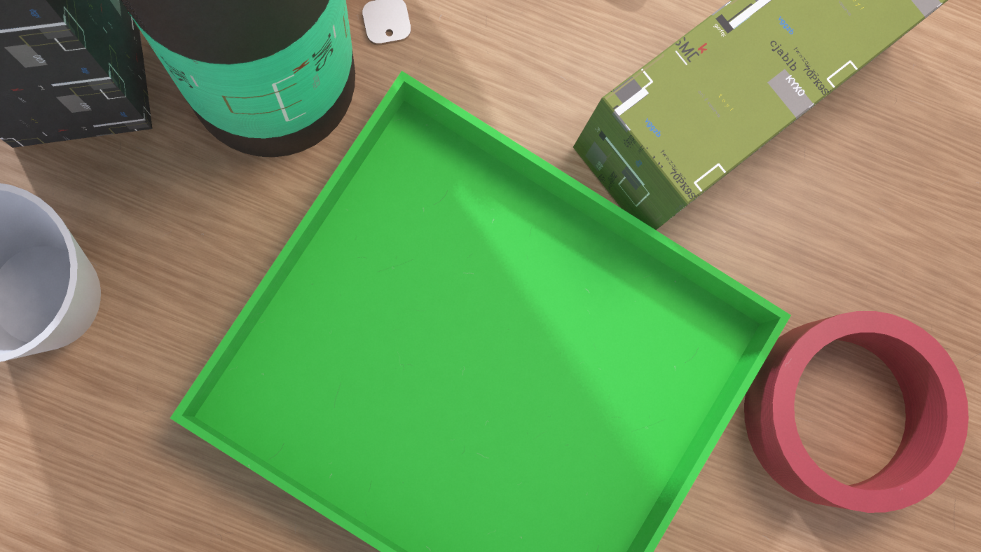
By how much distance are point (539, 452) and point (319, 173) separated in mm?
183

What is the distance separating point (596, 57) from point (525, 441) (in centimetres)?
20.8

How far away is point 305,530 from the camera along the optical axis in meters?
0.585

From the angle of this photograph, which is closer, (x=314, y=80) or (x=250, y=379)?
(x=314, y=80)

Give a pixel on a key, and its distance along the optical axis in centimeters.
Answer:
(386, 21), 62.0 centimeters

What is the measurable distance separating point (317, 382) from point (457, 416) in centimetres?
7.3

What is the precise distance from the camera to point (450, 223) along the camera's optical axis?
0.608 meters

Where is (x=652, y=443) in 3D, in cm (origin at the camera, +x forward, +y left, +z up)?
(60.0, -8.3, -8.6)

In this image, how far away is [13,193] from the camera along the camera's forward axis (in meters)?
0.511

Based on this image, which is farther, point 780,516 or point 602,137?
point 780,516

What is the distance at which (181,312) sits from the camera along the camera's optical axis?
595 mm

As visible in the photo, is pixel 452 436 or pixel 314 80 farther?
pixel 452 436

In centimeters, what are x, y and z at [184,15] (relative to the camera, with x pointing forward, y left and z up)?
(40.4, 10.5, 9.0)

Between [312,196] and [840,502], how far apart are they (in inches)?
11.93

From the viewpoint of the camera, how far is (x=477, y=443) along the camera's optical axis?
0.594 meters

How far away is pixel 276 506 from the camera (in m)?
0.586

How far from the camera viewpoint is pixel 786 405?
1.845 ft

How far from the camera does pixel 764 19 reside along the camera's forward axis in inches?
21.22
